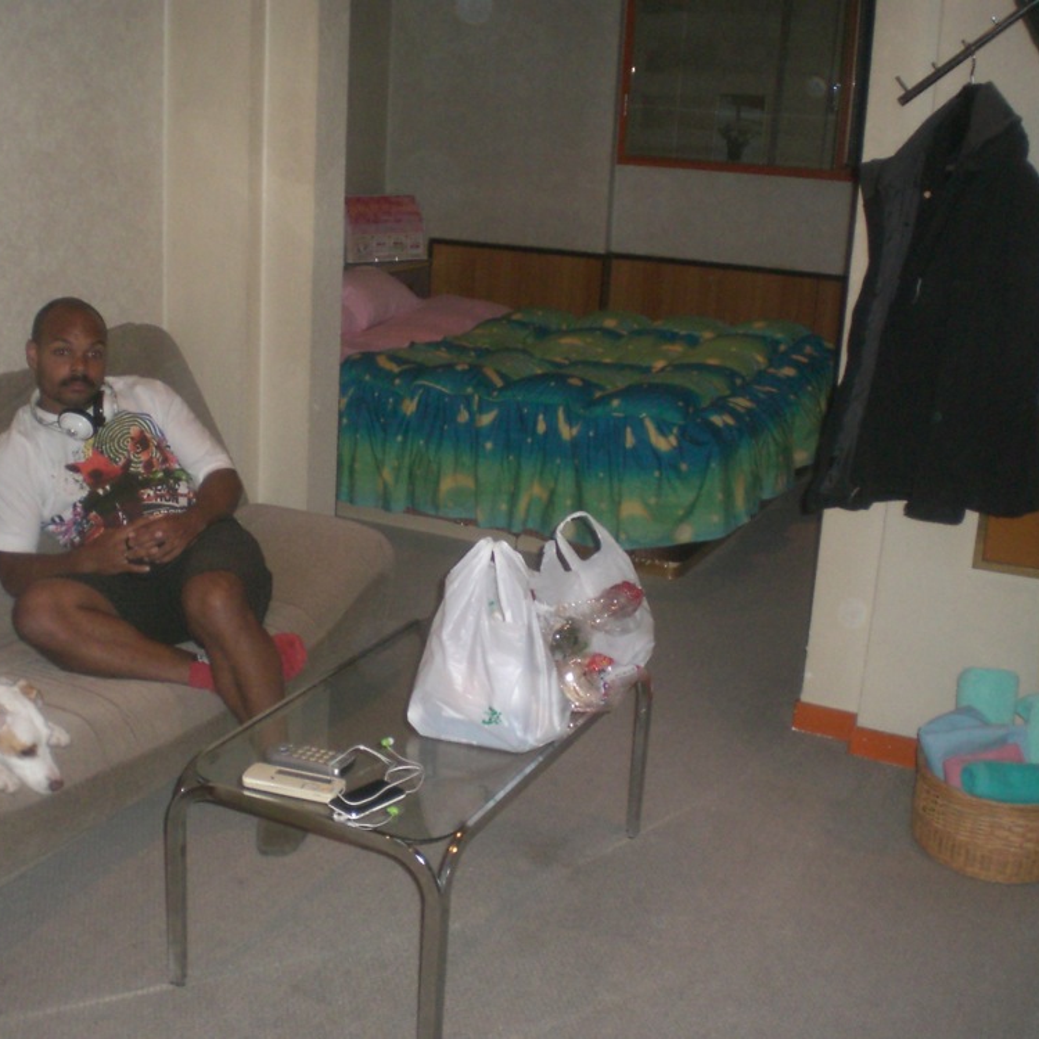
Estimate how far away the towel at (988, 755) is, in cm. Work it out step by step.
Edge pixels: (942, 776), (1024, 755)
Physical size: about 17.6 cm
Apparent size = sqrt((1024 - 942)^2 + (776 - 755)^2) = 85 px
Focal length: about 1520 px
Distance = focal length * physical size / apparent size = 1520 * 17.6 / 85 = 314.7 cm
